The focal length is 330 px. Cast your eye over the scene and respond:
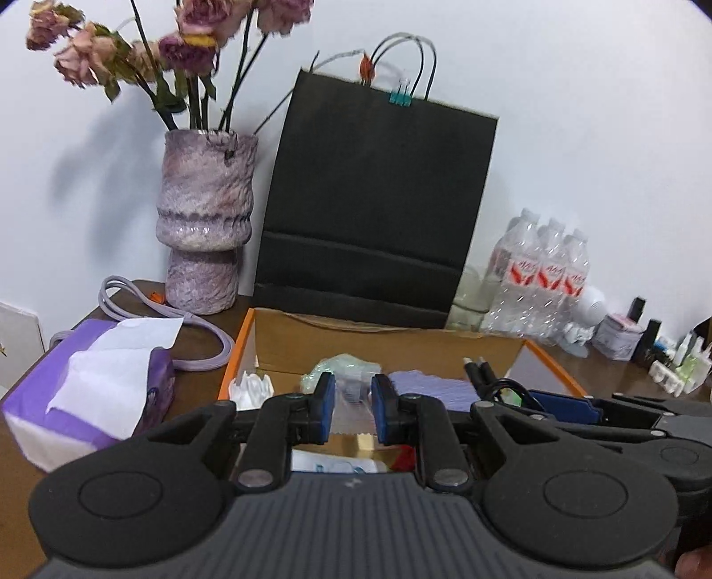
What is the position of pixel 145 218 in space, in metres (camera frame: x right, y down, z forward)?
(-0.349, -0.136, 0.466)

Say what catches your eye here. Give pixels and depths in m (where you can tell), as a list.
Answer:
- box (552, 363): 0.326 m
- clear plastic sachet (351, 407)

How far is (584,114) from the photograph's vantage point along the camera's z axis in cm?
43.4

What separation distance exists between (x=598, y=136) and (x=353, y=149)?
0.50 meters

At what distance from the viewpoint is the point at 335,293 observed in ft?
1.36

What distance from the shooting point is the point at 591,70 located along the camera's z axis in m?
0.40

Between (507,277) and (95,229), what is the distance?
0.72 metres

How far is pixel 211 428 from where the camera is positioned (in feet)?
0.25

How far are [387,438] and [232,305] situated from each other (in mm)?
418

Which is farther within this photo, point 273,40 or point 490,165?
point 490,165

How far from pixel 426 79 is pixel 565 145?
279 millimetres

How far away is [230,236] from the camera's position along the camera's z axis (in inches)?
15.19

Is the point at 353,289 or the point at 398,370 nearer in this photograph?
the point at 398,370

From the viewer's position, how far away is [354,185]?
37.2 cm

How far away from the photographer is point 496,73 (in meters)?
0.41

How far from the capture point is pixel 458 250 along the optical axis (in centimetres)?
40.1

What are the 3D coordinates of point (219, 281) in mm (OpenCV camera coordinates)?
(-181, -25, 420)

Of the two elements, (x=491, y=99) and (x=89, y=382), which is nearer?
(x=89, y=382)
